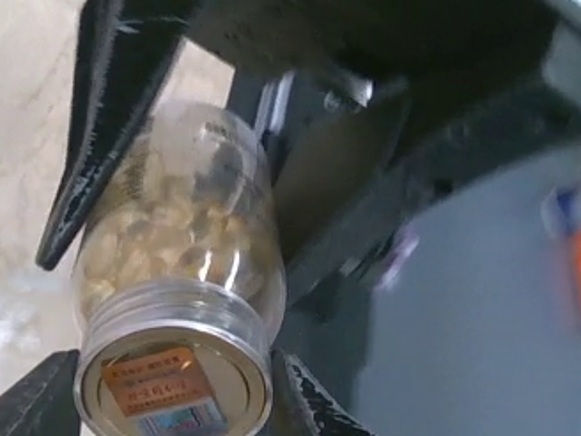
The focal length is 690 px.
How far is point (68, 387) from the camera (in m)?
0.127
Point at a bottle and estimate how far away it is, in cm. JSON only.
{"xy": [178, 268], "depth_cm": 14.5}
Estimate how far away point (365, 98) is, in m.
0.197
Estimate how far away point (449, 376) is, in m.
0.554
